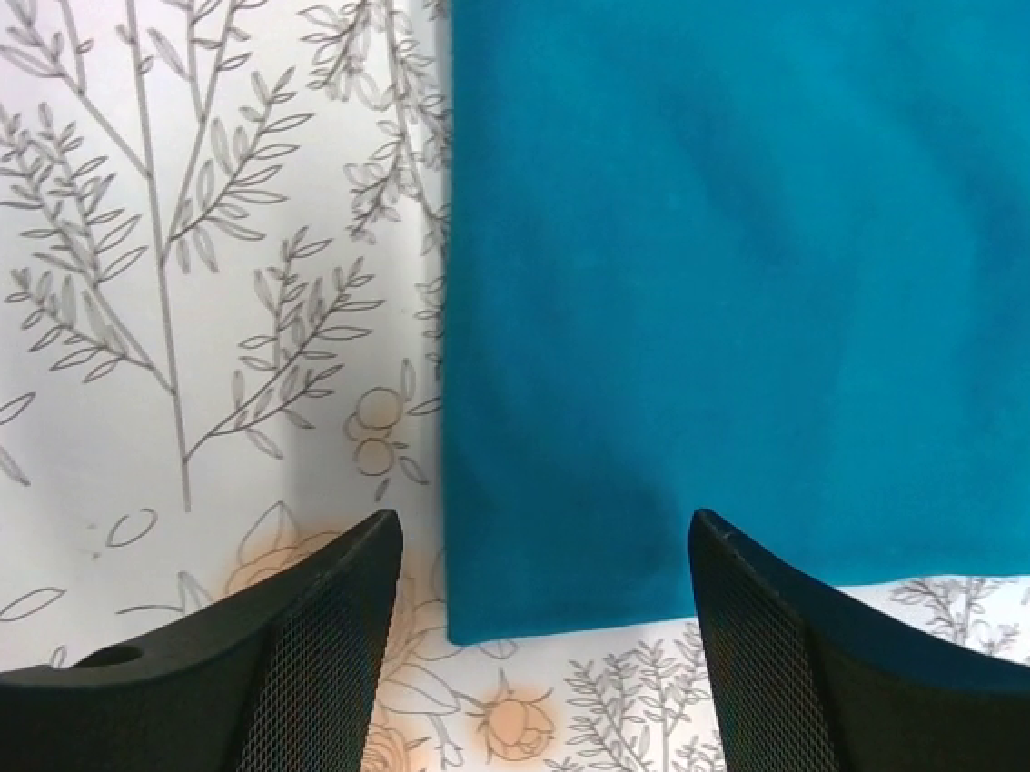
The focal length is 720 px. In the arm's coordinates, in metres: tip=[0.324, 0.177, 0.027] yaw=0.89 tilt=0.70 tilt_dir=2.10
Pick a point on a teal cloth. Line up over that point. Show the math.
Teal cloth: at (789, 271)
Going straight down, the gripper lands at: (527, 505)
Error right in the image ≈ 0.060 m
Error up in the image ≈ 0.051 m
Image right, in the arm's axes = (cos(yaw), sin(yaw)) = (cos(0.89), sin(0.89)) = (0.629, 0.777)
Image up, in the arm's axes = (-sin(yaw), cos(yaw)) = (-0.777, 0.629)
Move = error right × image right + error up × image up = 0.060 × (0.629, 0.777) + 0.051 × (-0.777, 0.629) = (-0.002, 0.079) m
Goal = tip + move = (0.324, 0.177) + (-0.002, 0.079) = (0.322, 0.256) m
Distance to move = √((-0.002)² + 0.079²) = 0.079 m
Lined up before moving (within 0.02 m)? 0.079 ≥ 0.02, so no
